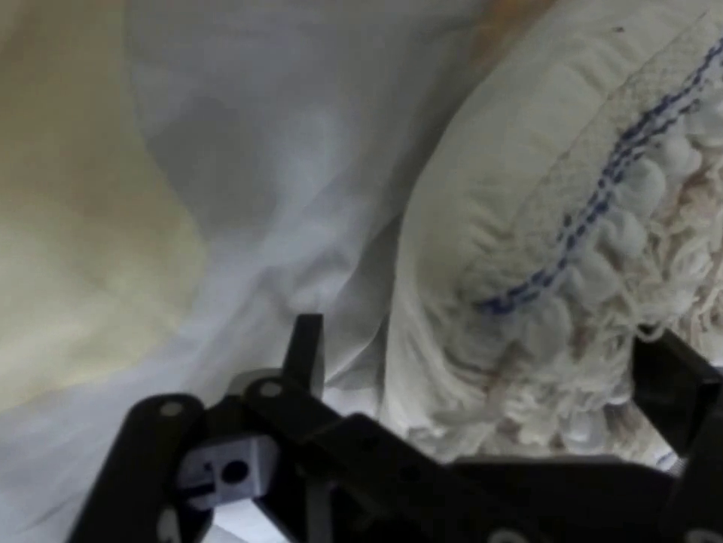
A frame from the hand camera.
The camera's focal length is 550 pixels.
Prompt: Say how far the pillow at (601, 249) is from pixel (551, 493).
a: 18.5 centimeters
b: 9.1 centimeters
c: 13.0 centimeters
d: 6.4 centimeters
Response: d

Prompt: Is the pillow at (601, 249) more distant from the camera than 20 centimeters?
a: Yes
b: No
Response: b

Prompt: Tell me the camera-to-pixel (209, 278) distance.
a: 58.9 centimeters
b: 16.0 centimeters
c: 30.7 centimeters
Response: b

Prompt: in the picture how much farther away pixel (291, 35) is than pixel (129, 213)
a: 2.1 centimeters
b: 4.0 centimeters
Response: a

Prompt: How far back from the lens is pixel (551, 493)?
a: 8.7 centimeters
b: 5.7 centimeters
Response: a

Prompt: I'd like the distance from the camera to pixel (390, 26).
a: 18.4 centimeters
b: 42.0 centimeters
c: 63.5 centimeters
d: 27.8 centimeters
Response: a

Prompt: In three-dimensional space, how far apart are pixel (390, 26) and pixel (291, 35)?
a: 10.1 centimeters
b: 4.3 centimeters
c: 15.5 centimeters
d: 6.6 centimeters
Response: b

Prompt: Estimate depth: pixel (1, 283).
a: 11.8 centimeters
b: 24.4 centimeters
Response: a

